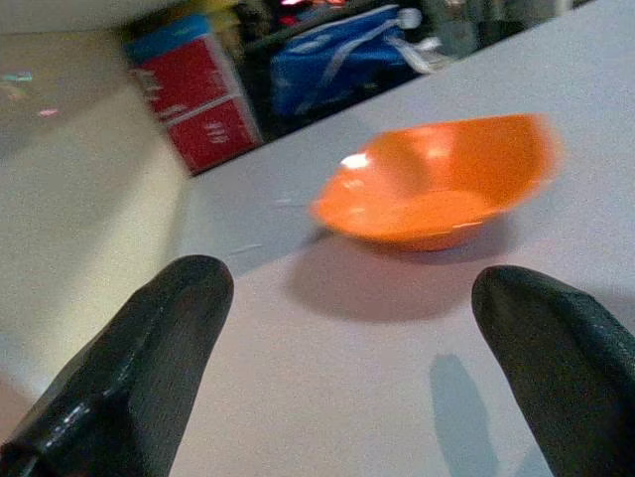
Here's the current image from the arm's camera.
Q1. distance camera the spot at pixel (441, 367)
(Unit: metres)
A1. roughly 0.236 m

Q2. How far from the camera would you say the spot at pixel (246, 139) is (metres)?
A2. roughly 0.757 m

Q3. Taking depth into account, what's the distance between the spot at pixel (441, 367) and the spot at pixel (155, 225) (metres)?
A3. roughly 0.397 m

